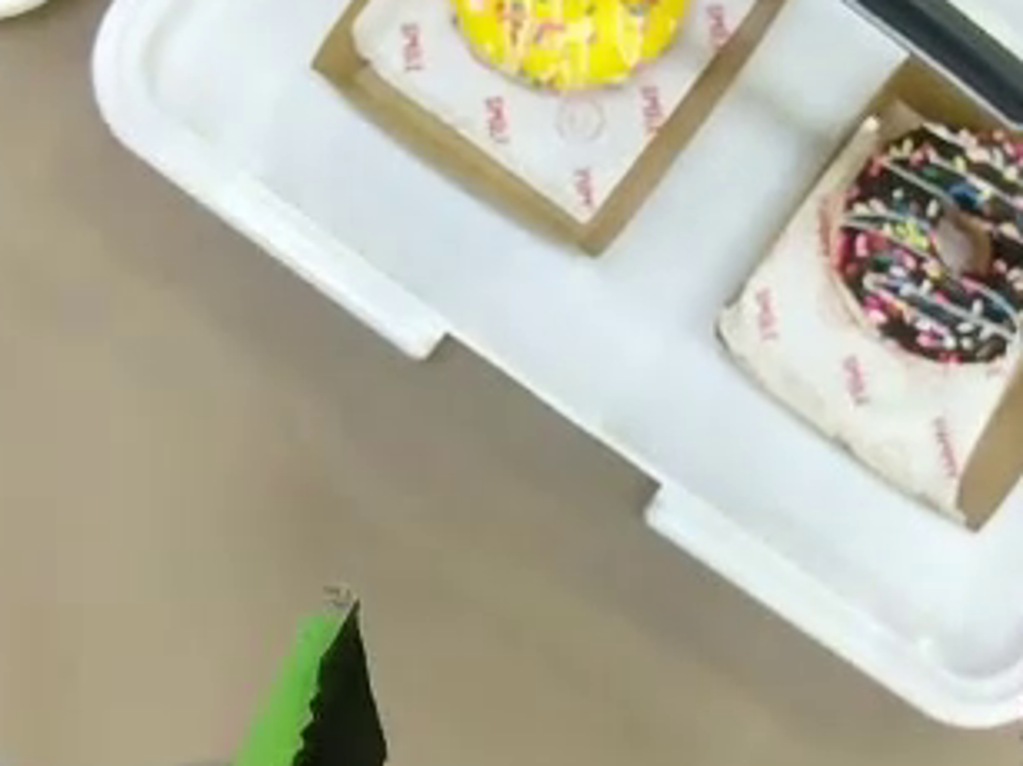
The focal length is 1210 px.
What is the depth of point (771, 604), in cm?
44.1
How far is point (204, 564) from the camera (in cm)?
43.8
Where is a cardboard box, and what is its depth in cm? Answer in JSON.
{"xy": [344, 64], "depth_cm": 43.1}
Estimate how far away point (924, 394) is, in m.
0.47
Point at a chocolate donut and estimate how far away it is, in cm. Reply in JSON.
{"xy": [951, 231], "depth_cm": 45.9}
